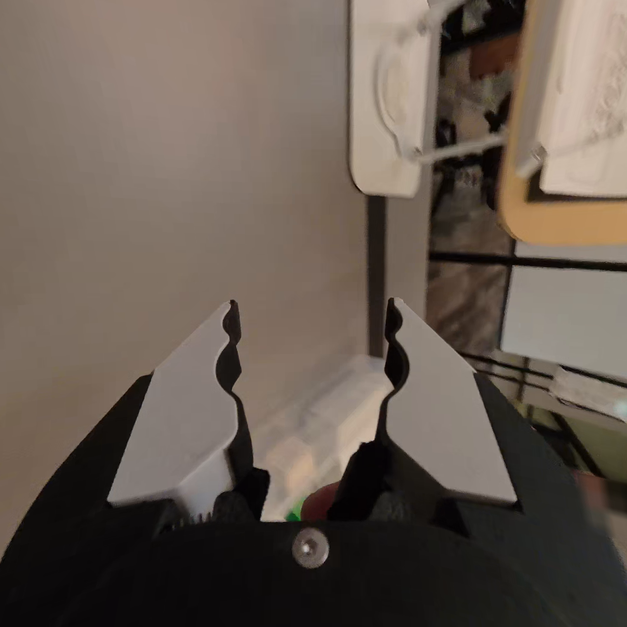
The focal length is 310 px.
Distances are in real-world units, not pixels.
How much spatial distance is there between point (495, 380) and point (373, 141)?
5.18m

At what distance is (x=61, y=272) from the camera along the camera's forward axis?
7.50 inches

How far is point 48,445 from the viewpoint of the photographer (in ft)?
0.65

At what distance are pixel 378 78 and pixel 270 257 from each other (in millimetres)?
245

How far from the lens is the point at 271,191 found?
0.963 ft

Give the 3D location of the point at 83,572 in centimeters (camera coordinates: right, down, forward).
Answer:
(-3.6, 4.1, 4.7)

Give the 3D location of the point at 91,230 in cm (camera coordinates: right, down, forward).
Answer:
(-13.8, -5.1, 19.9)

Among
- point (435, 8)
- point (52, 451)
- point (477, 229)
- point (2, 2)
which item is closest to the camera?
point (2, 2)

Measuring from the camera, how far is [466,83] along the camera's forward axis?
2257mm

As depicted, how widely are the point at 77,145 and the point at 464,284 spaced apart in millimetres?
3236

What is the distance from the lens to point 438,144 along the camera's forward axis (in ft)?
6.28

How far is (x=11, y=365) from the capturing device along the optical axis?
179mm

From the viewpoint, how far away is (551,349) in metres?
4.01

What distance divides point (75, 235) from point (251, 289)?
0.443 ft

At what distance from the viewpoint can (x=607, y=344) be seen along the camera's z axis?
3584 millimetres

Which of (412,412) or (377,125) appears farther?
(377,125)

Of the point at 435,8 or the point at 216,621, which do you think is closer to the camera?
the point at 216,621

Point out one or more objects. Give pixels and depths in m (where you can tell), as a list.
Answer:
- white tray [385, 80]: 0.373 m
- clear plastic bin [324, 423]
- tan-rimmed board [526, 161]: 0.278 m
- grey table [143, 161]: 0.215 m
